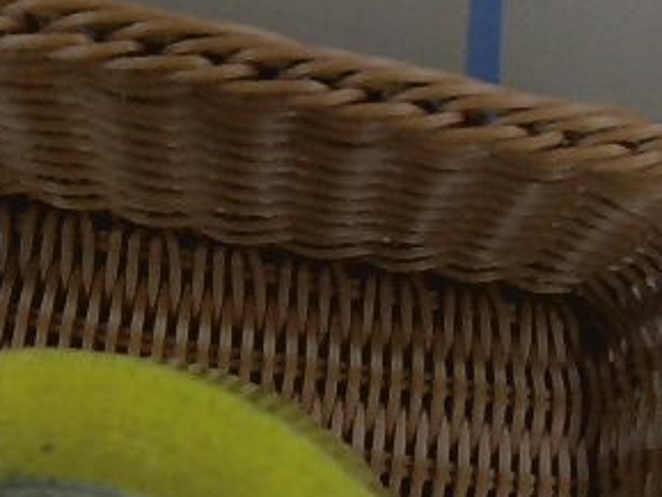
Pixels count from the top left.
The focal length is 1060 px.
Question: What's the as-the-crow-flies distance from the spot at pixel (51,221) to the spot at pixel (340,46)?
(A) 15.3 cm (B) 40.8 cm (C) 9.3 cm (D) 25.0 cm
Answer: C

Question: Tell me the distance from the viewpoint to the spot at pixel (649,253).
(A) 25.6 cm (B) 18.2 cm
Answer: A

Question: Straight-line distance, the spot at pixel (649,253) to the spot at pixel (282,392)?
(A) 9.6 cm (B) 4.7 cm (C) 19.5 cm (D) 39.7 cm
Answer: A

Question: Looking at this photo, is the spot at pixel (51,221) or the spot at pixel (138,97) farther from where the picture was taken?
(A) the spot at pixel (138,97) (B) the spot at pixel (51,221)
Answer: B

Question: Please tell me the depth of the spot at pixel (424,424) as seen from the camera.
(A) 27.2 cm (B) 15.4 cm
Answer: A

